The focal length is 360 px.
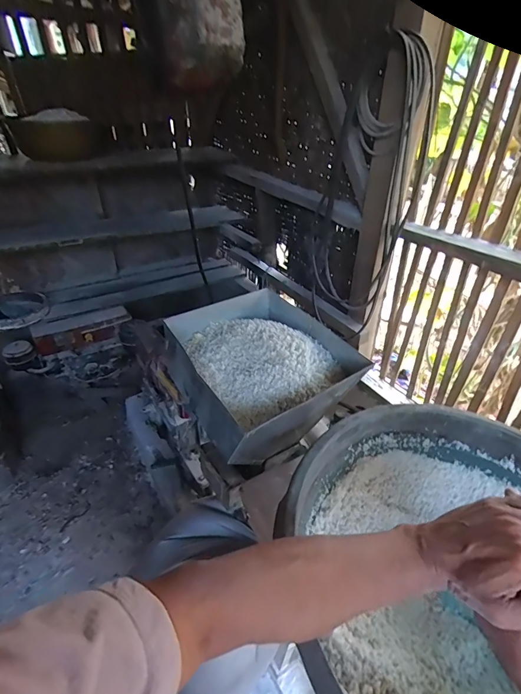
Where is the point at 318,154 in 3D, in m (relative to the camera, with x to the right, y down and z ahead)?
(0.205, -0.678, 1.277)

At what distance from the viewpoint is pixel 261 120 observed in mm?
1428

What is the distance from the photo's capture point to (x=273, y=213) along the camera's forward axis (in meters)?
1.605

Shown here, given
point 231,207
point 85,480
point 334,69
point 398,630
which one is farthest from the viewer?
point 231,207

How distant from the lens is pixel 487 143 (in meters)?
0.863

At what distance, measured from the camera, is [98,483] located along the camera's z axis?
5.159 ft

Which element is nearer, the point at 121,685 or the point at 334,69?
the point at 121,685

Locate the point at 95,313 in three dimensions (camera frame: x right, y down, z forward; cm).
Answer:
(-80.9, -16.6, 177.9)

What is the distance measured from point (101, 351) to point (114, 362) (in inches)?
4.57

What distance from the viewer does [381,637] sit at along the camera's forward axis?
0.405 meters

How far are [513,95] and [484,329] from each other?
0.565m

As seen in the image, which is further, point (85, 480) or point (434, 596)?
point (85, 480)

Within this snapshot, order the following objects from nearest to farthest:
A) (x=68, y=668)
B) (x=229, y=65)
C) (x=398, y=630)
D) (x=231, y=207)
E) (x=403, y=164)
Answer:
(x=68, y=668), (x=398, y=630), (x=229, y=65), (x=403, y=164), (x=231, y=207)

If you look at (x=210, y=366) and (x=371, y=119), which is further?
(x=371, y=119)

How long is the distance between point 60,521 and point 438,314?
5.589 feet

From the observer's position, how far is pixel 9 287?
1.753 meters

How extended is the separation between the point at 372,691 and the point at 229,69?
2.906 ft

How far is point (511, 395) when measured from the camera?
1.034 meters

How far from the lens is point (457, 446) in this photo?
55.4cm

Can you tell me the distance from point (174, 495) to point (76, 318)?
948mm

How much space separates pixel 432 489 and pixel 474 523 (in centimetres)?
24.5

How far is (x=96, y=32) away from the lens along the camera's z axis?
1.302m

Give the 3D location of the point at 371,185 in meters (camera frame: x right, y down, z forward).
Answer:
(0.330, -0.481, 1.076)
